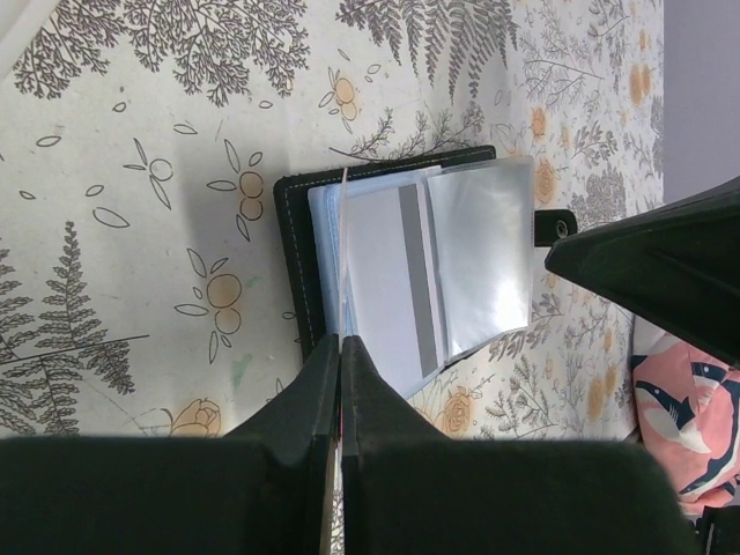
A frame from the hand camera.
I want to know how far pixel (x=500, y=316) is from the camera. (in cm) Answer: Roughly 25.7cm from the viewpoint.
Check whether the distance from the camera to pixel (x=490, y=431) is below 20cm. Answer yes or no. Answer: No.
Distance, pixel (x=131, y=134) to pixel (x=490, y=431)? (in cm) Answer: Estimated: 24.5cm.
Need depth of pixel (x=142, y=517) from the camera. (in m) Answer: Close to 0.030m.
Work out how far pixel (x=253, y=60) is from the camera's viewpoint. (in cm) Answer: Pixel (x=253, y=60) sits about 16.5cm away.
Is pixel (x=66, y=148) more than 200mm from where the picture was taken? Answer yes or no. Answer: No.
